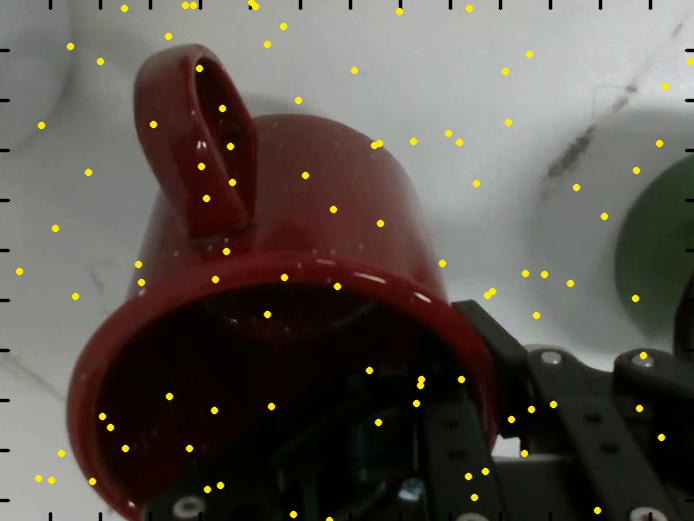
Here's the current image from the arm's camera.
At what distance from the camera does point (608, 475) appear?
Maybe 103 mm.
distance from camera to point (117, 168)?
262 mm.
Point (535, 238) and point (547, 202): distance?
Estimated: 14 mm.
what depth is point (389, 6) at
Maybe 244 mm.
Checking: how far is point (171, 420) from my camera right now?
195 mm from the camera.
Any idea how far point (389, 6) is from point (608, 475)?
My estimate is 182 mm.
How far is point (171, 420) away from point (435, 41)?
Around 148 mm, point to point.
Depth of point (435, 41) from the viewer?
Maybe 247 mm.
